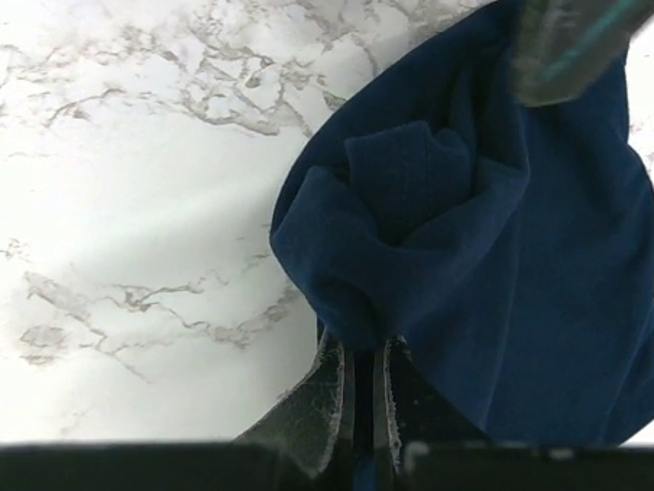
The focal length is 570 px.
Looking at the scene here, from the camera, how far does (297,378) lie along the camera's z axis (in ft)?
0.725

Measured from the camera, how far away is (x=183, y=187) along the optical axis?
0.634 ft

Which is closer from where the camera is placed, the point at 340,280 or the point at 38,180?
the point at 340,280

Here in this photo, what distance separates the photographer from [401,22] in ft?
0.715

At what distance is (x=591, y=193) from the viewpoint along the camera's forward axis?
242 millimetres

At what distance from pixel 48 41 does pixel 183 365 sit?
11.0 centimetres

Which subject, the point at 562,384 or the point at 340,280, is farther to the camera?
the point at 562,384

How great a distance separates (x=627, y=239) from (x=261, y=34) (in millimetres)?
185

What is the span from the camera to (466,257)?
0.430ft

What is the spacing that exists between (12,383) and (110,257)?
48mm

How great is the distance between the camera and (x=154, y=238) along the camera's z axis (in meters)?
0.192

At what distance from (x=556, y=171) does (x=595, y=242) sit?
3.8 centimetres

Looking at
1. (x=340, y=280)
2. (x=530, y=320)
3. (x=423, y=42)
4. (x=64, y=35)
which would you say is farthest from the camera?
(x=530, y=320)

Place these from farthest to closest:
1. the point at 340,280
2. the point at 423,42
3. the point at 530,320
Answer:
the point at 530,320, the point at 423,42, the point at 340,280

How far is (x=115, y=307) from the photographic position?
190 mm

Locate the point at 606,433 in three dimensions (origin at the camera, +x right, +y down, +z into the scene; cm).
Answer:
(14.7, 9.9, 28.2)

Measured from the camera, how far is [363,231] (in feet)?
0.402

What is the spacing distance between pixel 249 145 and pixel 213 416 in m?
0.099

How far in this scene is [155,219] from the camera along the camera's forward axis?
19.1 cm

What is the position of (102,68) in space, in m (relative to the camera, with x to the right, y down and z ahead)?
(-0.068, -0.054, 0.179)

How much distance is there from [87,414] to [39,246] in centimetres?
5.7

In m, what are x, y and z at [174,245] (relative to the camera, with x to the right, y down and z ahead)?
(-0.051, 0.000, 0.195)
